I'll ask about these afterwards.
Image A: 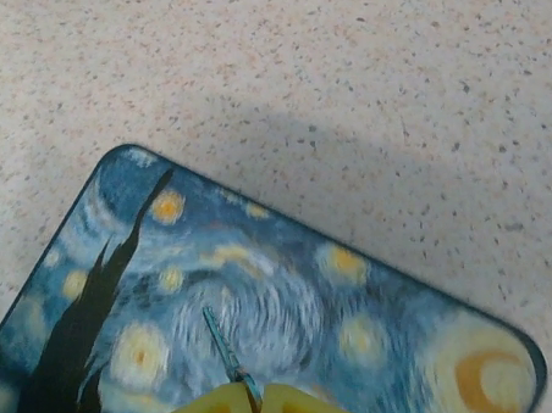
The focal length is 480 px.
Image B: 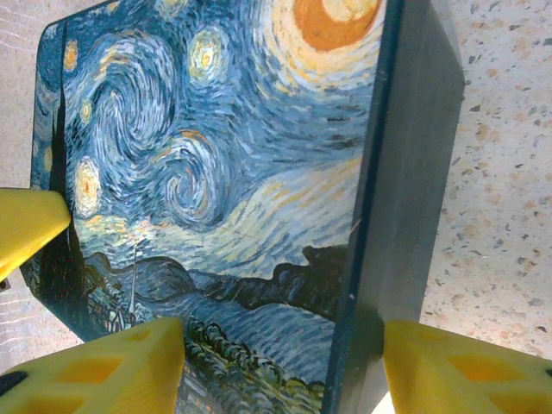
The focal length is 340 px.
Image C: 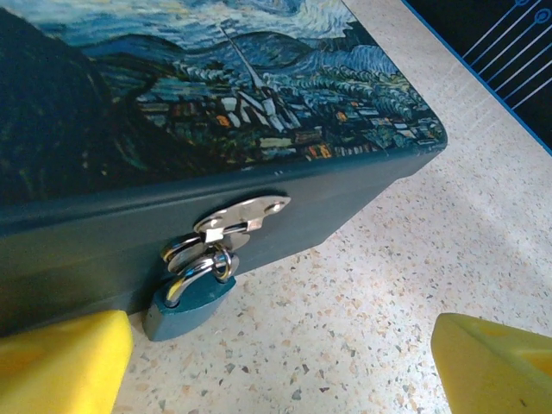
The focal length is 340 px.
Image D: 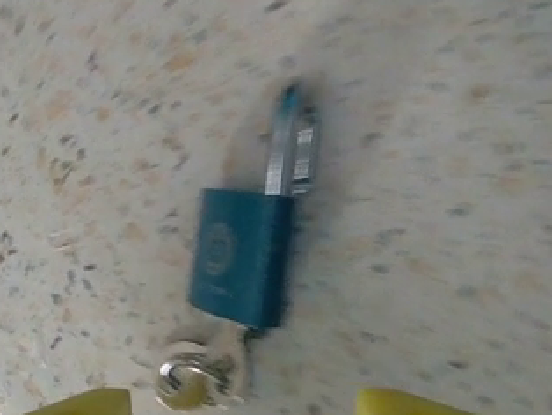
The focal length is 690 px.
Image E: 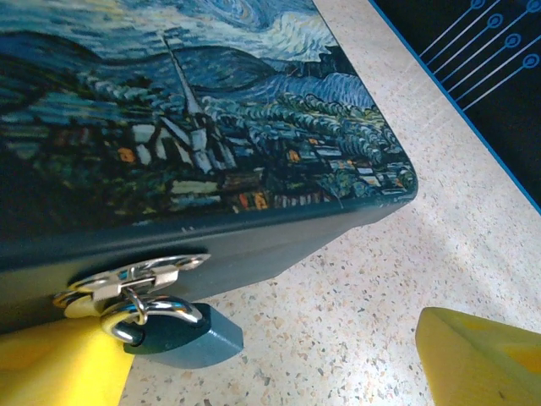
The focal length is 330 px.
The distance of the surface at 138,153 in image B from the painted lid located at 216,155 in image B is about 4 cm.
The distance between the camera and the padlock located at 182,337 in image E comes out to 8 cm.
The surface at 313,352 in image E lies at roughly 14 cm from the camera.
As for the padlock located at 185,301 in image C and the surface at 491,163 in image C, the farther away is the surface at 491,163 in image C.
